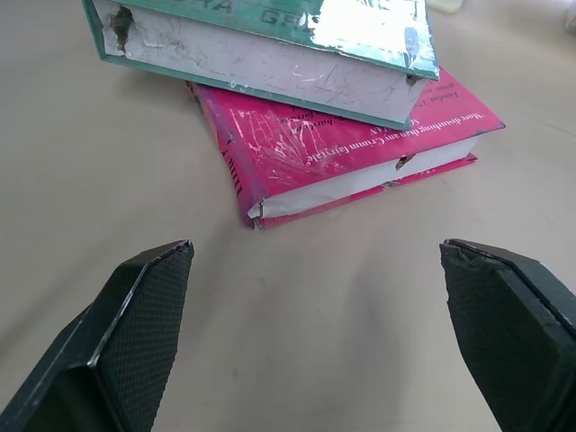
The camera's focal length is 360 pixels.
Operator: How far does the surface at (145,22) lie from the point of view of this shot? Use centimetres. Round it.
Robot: Approximately 16 centimetres.
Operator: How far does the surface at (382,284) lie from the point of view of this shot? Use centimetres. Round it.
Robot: Approximately 15 centimetres.
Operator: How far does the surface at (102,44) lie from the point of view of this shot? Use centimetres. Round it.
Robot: Approximately 17 centimetres.
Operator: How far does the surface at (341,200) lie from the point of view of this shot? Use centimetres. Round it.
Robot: Approximately 18 centimetres.
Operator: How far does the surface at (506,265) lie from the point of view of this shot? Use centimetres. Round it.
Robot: Approximately 7 centimetres.
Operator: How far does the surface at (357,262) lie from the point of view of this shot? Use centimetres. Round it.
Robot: Approximately 16 centimetres.
